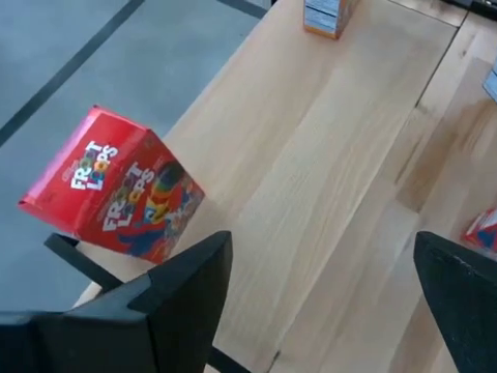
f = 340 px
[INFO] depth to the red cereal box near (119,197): 0.196 metres.
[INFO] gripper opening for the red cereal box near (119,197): 0.073 metres.
